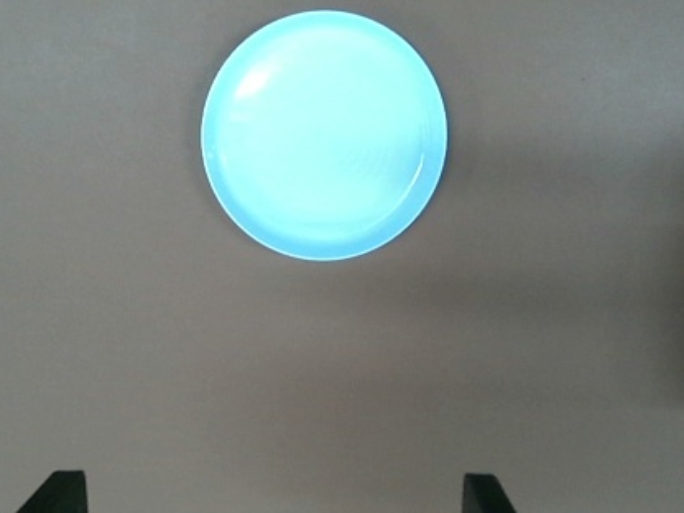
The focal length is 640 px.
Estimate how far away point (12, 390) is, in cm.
54.7
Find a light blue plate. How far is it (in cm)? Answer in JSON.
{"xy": [326, 125], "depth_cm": 49.0}
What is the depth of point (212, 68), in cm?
48.5
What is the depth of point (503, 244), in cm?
52.2
